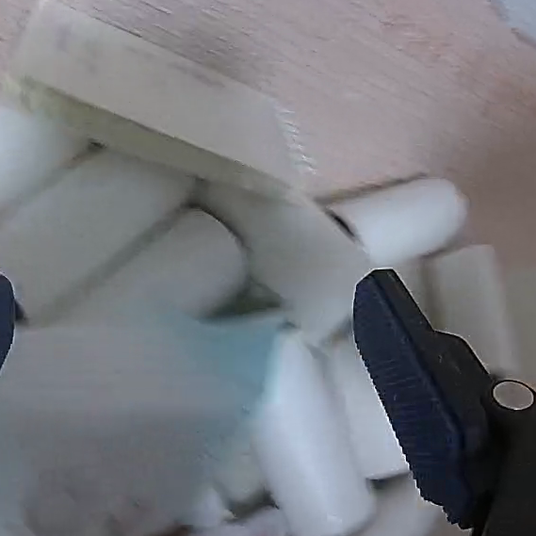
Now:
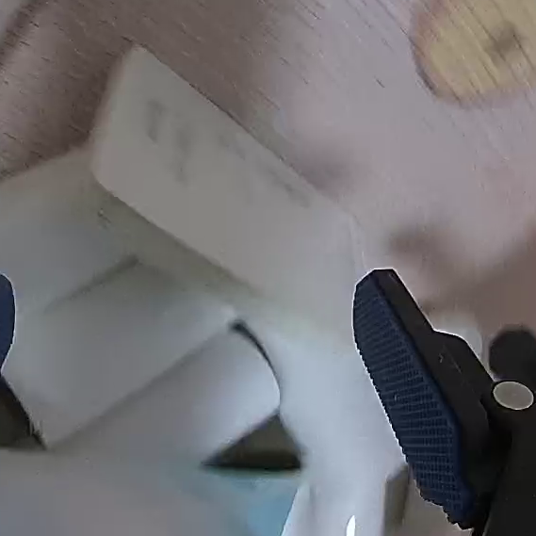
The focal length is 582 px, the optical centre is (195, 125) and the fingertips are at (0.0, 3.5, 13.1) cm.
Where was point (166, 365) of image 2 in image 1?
[135, 234]
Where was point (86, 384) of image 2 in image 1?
[59, 258]
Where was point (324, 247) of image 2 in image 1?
[254, 122]
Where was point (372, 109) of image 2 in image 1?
out of view
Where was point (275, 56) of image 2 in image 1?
out of view
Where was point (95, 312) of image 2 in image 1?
[66, 194]
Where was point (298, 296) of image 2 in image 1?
[244, 167]
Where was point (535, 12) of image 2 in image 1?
out of view
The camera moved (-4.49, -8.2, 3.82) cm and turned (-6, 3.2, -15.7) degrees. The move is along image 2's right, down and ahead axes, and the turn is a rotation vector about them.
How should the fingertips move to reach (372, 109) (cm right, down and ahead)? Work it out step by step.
Same point in image 1: out of view, so can't triangulate
Depth ≈ 23.7 cm
Right of the camera ≈ 7.5 cm
Down from the camera ≈ -0.7 cm
Offset = (right, down, depth) - fingertips = (7.5, -0.7, 23.7) - (0.0, 3.5, 13.1) = (7.5, -4.2, 10.6) cm
Between the fingers? no
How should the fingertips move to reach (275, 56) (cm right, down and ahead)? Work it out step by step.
Same point in image 1: out of view, so can't triangulate
Depth ≈ 22.7 cm
Right of the camera = (x - centre x) × depth / focal length = (275 - 195) × 22.7 / 582 = 3.1 cm
Down from the camera = (y - centre y) × depth / focal length = (56 - 125) × 22.7 / 582 = -2.7 cm
Offset = (right, down, depth) - fingertips = (3.1, -2.7, 22.7) - (0.0, 3.5, 13.1) = (3.1, -6.2, 9.6) cm
Between the fingers? no
